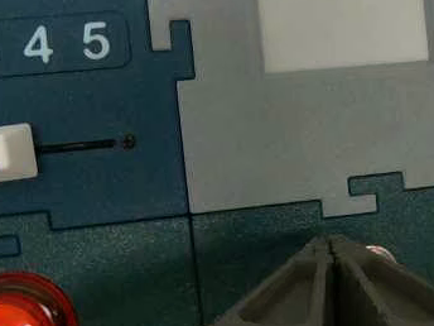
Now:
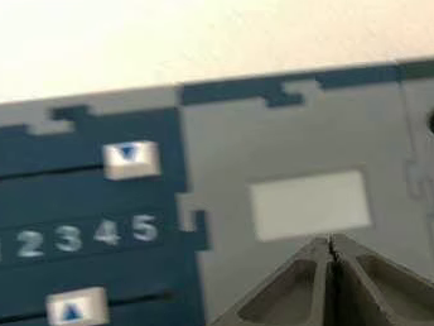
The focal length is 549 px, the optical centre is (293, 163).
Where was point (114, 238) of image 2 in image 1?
[46, 52]
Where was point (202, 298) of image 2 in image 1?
[181, 150]
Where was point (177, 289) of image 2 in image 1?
[142, 135]
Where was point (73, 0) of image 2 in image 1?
out of view
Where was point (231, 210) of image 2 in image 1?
[227, 23]
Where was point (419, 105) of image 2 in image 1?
out of view
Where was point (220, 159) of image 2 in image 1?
out of view
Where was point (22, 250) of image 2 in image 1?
out of view
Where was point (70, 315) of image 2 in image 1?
out of view
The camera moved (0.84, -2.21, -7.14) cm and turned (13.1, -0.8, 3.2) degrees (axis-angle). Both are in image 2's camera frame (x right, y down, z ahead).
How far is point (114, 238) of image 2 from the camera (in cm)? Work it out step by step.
Same point in image 1: (46, 52)
Lens distortion: small
With the camera's turn undone = (46, 52) rotated by (-13.1, 0.8, -3.2) degrees = (57, 193)
Disparity in x = 57 - 114 = -57 px
Pixels from centre = 57 - 293 = -236 px
Depth = (focal length · move right - pixels from centre · move ahead) / disparity = (549 · 0.84 - (-236) · (-7.14)) / (-57) = (461.16 - 1685.04) / (-57) = -1223.88 / (-57) = 21.5 cm
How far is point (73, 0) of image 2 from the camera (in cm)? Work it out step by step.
Same point in image 1: out of view, so can't triangulate
Estimated depth ≈ 33.0 cm
